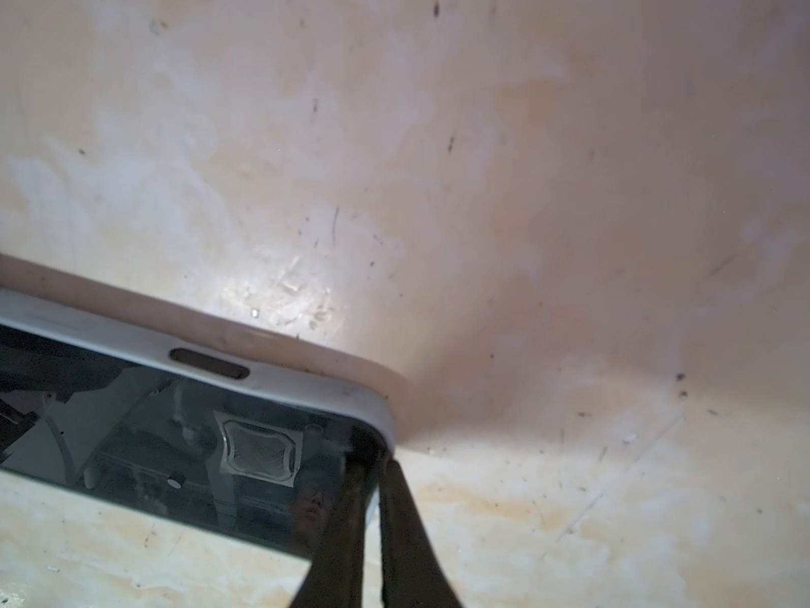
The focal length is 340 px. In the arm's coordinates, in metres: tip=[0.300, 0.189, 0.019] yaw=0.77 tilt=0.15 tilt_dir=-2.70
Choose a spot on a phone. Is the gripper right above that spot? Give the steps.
Phone: pixel (205, 438)
Where the gripper would land: (374, 450)
Gap right in the image ≈ -0.048 m
Gap up in the image ≈ 0.009 m
Image right, in the arm's axes = (cos(yaw), sin(yaw)) = (cos(0.77), sin(0.77)) = (0.718, 0.696)
Image up, in the arm's axes = (-sin(yaw), cos(yaw)) = (-0.696, 0.718)
Move = gap right · image right + gap up · image up = -0.048 · (0.718, 0.696) + 0.009 · (-0.696, 0.718) = (-0.041, -0.027) m
New position = tip + move = (0.300, 0.189) + (-0.041, -0.027) = (0.259, 0.162) m
Length of the move = √((-0.041)² + (-0.027)²) = 0.049 m
Lined up (within 0.02 m)? 0.049 ≥ 0.02, so no
